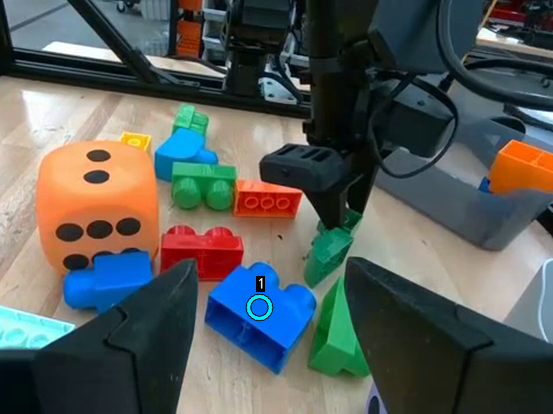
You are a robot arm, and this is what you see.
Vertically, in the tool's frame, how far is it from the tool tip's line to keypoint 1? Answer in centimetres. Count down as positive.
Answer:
9.6
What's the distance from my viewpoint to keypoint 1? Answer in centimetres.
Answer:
25.2
